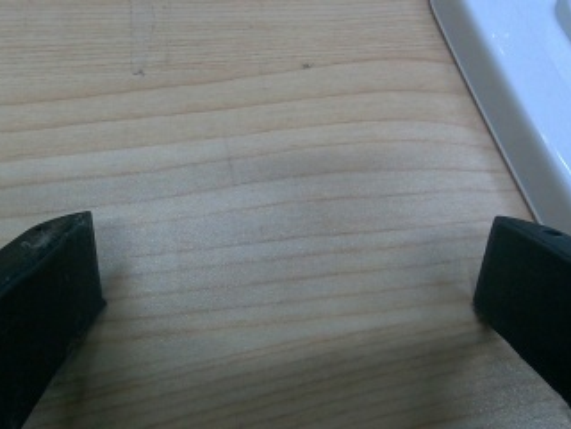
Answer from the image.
Q: From the camera, how far is the spot at column 8, row 320? In centimeters, please. Use a full sentence.
A: In camera coordinates, the spot at column 8, row 320 has a depth of 5.6 centimetres.
Q: What's the distance to the spot at column 488, row 351 from the camera position? In centimeters, please. Use a full sentence.
A: Looking through the camera, the spot at column 488, row 351 is about 9.6 centimetres away.
Q: The spot at column 373, row 88 or the spot at column 241, row 354: which one is nearer the camera? Use a full sentence.
A: The nearer to the camera, of the spot at column 373, row 88 and the spot at column 241, row 354, is the spot at column 241, row 354.
